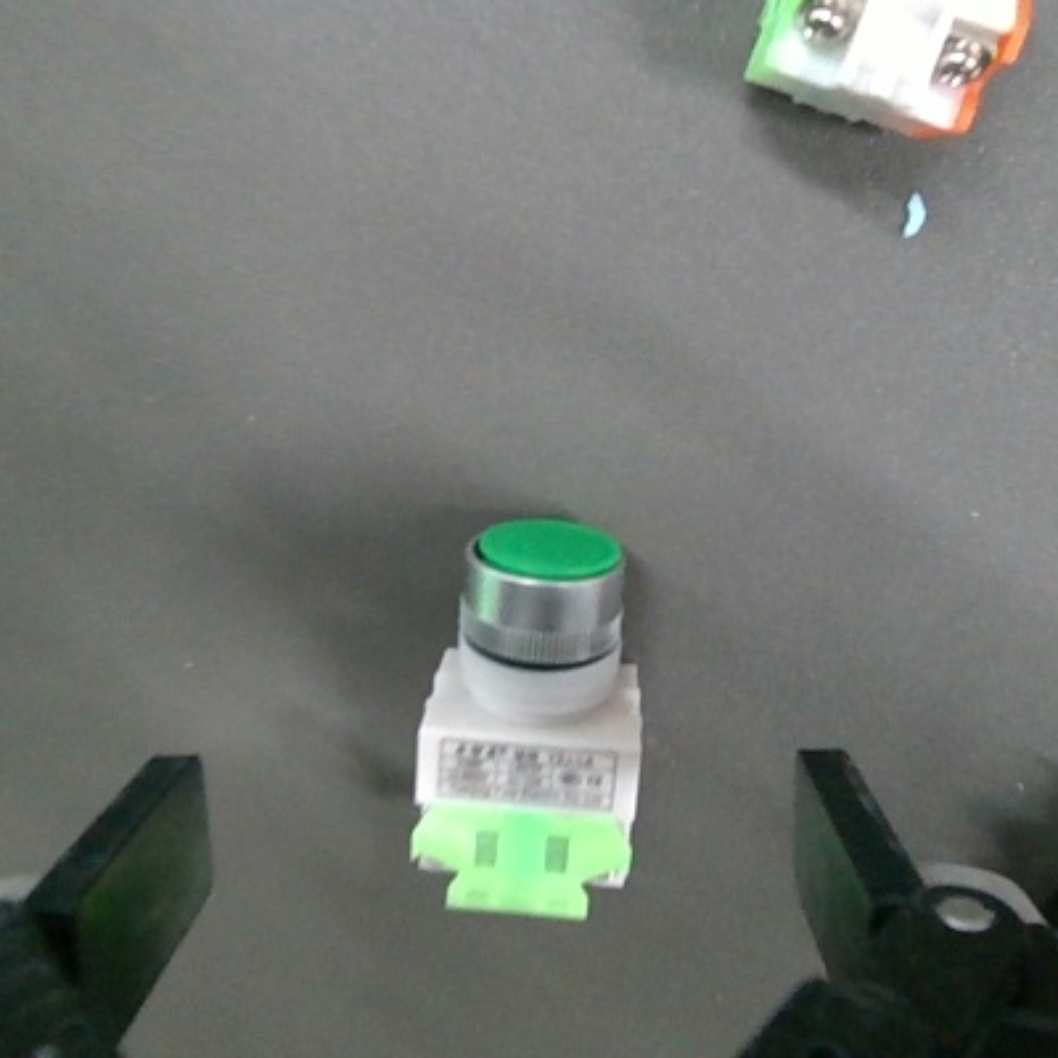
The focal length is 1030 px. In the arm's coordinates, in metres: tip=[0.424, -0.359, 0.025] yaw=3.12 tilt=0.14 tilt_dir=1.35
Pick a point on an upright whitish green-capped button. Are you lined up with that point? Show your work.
Upright whitish green-capped button: at (535, 702)
Where the gripper would land: (506, 806)
Offset right in the picture ~ 0.006 m
Offset up in the picture ~ 0.019 m
Picture right, in the arm's axes = (cos(yaw), sin(yaw)) = (cos(3.12), sin(3.12)) = (-1.000, 0.022)
Picture up, in the arm's axes = (-sin(yaw), cos(yaw)) = (-0.022, -1.000)
Move = offset right * picture right + offset up * picture up = 0.006 * (-1.000, 0.022) + 0.019 * (-0.022, -1.000) = (-0.006, -0.019) m
Goal = tip + move = (0.424, -0.359) + (-0.006, -0.019) = (0.418, -0.378) m
Length of the move = sqrt((-0.006)**2 + (-0.019)**2) = 0.01992 m
Lined up (within 0.02 m)? 0.01992 < 0.02, so yes
